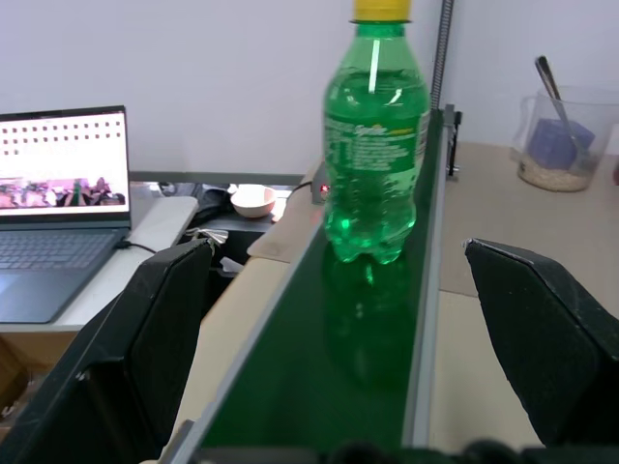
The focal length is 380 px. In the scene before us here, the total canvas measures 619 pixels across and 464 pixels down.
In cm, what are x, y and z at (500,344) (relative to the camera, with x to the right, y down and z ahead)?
(4.5, 2.6, 8.9)

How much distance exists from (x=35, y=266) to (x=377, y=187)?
62.4cm

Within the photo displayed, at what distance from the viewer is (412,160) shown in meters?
0.223

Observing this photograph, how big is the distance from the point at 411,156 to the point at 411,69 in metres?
0.047

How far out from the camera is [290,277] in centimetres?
24.2

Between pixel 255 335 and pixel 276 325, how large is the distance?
0.013 metres

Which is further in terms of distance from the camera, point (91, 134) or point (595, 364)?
point (91, 134)

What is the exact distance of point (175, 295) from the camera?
0.077 m

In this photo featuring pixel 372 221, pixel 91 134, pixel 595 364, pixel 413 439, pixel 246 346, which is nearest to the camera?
pixel 595 364

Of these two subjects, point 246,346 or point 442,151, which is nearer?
point 246,346

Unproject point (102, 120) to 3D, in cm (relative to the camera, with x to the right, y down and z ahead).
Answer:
(-37.6, -20.5, 68.8)

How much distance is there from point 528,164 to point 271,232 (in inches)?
14.37

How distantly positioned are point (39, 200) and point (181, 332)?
2.741 ft

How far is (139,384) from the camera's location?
0.204ft

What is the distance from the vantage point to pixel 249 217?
2.578 ft

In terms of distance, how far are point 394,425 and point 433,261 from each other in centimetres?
11.8

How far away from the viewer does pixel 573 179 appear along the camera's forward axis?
484mm

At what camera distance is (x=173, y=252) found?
0.087m

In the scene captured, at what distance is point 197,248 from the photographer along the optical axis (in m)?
0.093

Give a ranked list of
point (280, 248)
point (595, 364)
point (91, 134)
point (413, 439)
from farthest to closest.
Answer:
point (91, 134)
point (280, 248)
point (413, 439)
point (595, 364)

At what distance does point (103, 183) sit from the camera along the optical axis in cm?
72.2

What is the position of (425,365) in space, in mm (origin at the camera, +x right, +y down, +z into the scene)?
(54, 62, 177)
